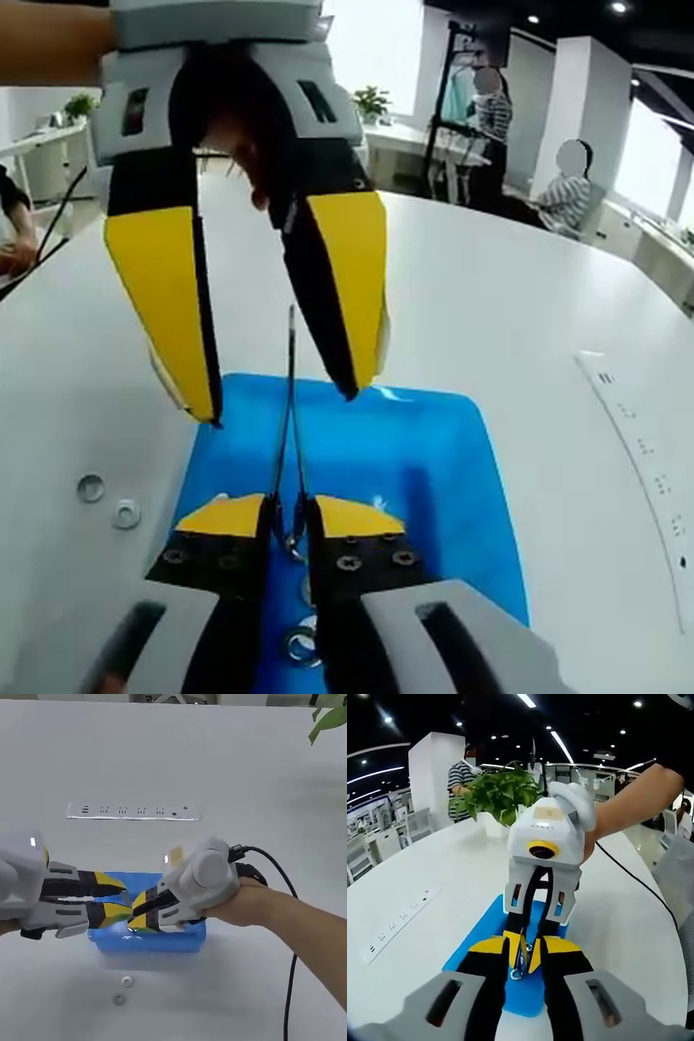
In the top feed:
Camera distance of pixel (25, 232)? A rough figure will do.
57 cm
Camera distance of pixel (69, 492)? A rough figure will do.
13 cm
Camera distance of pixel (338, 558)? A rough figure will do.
7 cm
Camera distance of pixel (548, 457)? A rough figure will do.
21 cm
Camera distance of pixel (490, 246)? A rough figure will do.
51 cm
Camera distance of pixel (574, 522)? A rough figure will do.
17 cm
